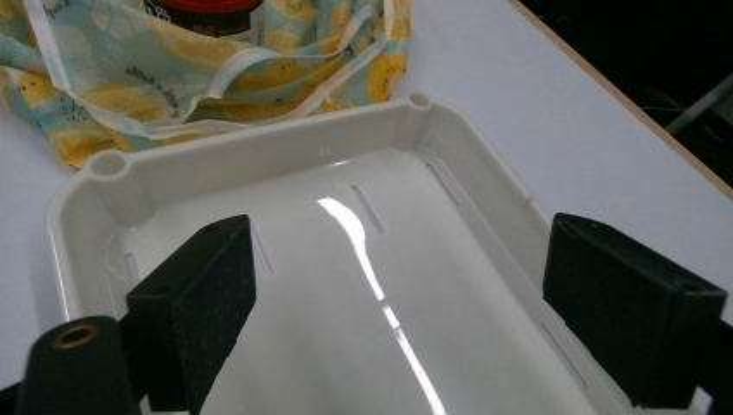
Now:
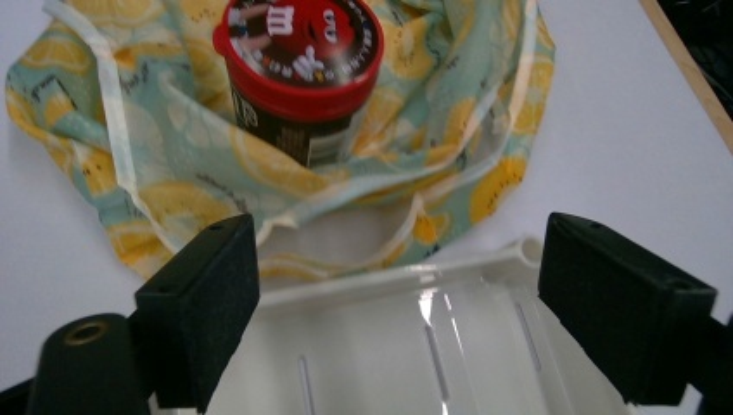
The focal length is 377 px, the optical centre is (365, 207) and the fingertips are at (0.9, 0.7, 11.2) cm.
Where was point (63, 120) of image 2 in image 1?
out of view
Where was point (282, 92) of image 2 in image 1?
out of view
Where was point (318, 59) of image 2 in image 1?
out of view
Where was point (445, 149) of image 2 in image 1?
[333, 40]
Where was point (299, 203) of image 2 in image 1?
[217, 73]
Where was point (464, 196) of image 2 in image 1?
[359, 82]
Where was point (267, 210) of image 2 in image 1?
[192, 92]
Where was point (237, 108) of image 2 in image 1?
[150, 11]
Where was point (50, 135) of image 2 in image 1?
out of view
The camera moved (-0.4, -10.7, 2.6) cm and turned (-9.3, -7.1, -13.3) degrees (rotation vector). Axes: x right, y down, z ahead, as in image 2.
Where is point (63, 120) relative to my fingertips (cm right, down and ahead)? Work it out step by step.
Match in image 1: out of view, so can't triangulate
Estimated depth ≈ 15.3 cm
Right of the camera ≈ -12.4 cm
Down from the camera ≈ -3.6 cm
From the fingertips = (right, down, depth) − fingertips = (-12.4, -3.6, 15.3) − (0.9, 0.7, 11.2) = (-13.3, -4.3, 4.1) cm
Between the fingers? no
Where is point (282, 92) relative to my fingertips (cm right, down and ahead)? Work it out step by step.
Match in image 1: out of view, so can't triangulate
Estimated depth ≈ 13.6 cm
Right of the camera = (x − centre x) × depth ÷ focal length = (282 − 365) × 13.6 ÷ 377 = -3.0 cm
Down from the camera = (y − centre y) × depth ÷ focal length = (92 − 207) × 13.6 ÷ 377 = -4.1 cm
From the fingertips = (right, down, depth) − fingertips = (-3.0, -4.1, 13.6) − (0.9, 0.7, 11.2) = (-3.9, -4.8, 2.4) cm
Between the fingers? no
